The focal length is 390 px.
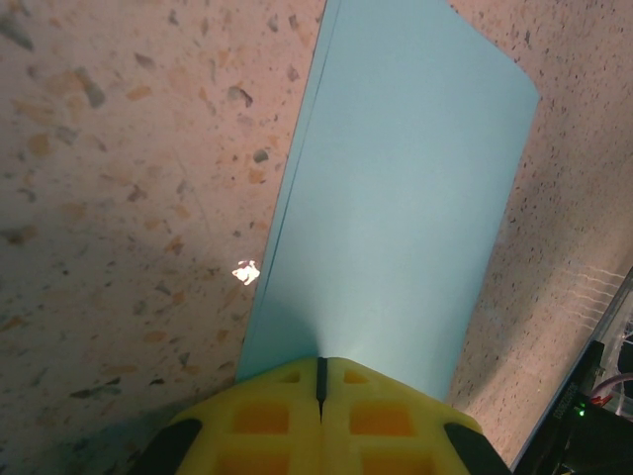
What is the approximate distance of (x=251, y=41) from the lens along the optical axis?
2.40 inches

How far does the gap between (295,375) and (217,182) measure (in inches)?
1.71

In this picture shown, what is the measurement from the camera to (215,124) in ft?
0.199

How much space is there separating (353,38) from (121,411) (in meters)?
0.079

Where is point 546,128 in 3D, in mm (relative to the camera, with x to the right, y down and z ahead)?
(95, -45, 157)

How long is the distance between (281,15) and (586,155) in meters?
0.209

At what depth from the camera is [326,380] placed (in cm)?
7.7

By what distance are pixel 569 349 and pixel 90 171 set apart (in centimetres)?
37.9

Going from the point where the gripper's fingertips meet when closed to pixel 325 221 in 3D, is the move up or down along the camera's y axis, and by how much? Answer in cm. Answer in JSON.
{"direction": "up", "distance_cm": 3.8}

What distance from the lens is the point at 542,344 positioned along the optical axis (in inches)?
9.91

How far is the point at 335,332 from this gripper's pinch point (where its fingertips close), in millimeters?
11

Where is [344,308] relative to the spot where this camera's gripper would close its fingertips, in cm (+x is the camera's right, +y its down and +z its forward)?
(0.6, -1.7, 0.3)

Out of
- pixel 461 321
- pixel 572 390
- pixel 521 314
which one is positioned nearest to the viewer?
pixel 461 321

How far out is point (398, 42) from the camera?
0.276 feet

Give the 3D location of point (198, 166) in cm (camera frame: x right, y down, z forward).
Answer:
(-1.9, -1.1, 6.1)

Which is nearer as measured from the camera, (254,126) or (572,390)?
(254,126)

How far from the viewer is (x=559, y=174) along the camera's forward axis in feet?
0.602

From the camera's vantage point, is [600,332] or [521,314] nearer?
[521,314]

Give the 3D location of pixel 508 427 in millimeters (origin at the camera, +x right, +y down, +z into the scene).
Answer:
(126, 125, 249)

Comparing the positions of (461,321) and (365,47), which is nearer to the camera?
(365,47)

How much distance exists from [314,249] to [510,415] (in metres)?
0.233

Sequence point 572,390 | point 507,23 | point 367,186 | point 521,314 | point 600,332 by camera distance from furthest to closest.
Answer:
point 600,332, point 572,390, point 521,314, point 507,23, point 367,186

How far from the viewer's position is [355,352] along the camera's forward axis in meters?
0.104

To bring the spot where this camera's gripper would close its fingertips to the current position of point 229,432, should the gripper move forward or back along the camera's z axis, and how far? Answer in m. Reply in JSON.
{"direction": "back", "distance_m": 0.031}

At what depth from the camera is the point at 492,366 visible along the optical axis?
0.190 m

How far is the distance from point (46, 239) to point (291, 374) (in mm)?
52

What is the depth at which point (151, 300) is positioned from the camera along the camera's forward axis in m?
0.061
